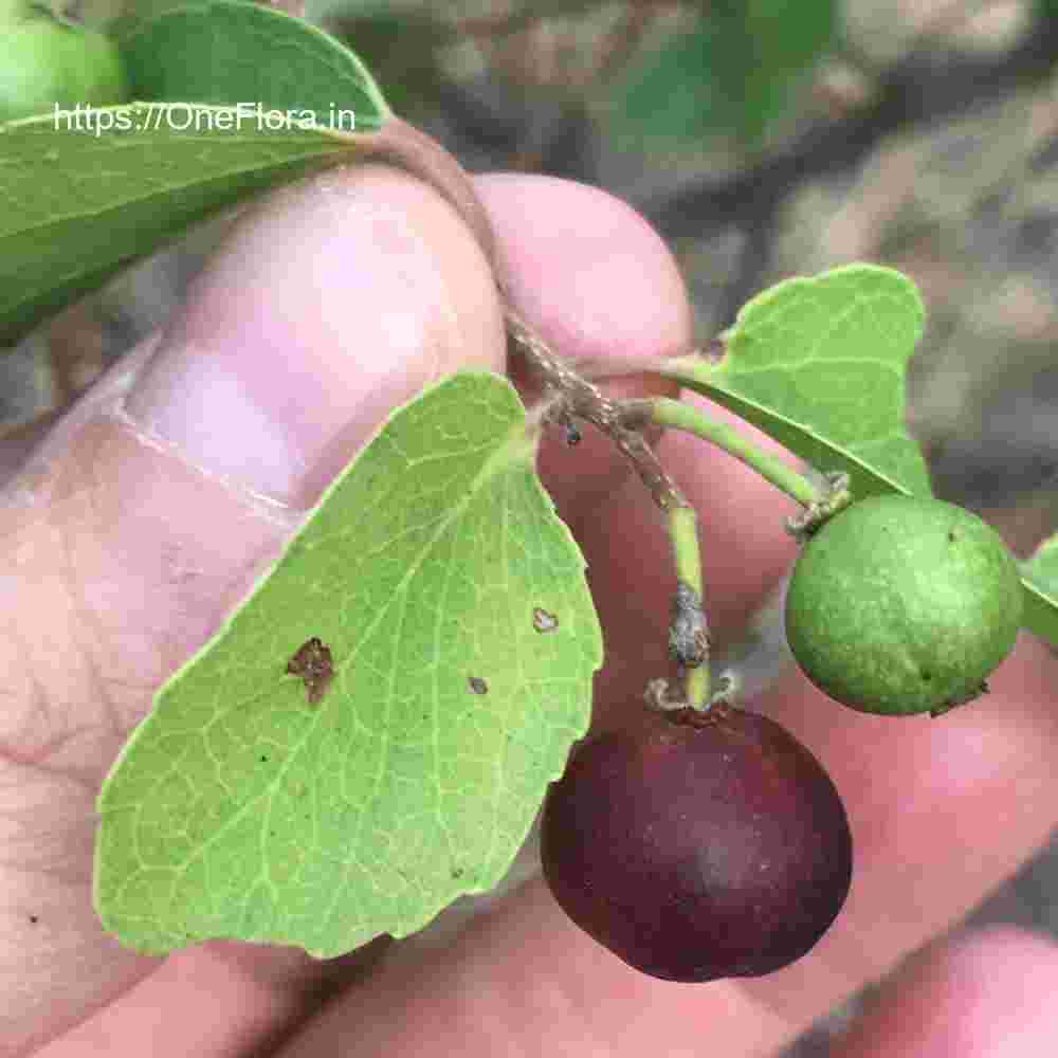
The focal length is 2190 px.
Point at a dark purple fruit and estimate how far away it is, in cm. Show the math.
Location: (697, 845)
Endpoints: (543, 818), (850, 869)
Span in the image = √((850 - 543)² + (869 - 818)²) = 311 px
Real span ≈ 1.6 cm
Depth = focal length · real span / span in the image = 2190 · 1.6 / 311 = 11.3 cm
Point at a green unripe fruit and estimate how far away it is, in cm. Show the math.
Location: (903, 605)
Endpoints: (786, 631), (1019, 580)
Span in the image = √((1019 - 786)² + (631 - 580)²) = 239 px
Real span ≈ 1.2 cm
Depth = focal length · real span / span in the image = 2190 · 1.2 / 239 = 11.0 cm
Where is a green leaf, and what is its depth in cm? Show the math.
Location: (386, 711)
Endpoints: (170, 948), (534, 470)
Span in the image = √((534 - 170)² + (948 - 470)²) = 601 px
Real span ≈ 3.1 cm
Depth = focal length · real span / span in the image = 2190 · 3.1 / 601 = 11.3 cm
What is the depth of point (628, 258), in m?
0.157
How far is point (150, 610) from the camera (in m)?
0.120
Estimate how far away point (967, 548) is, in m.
0.110
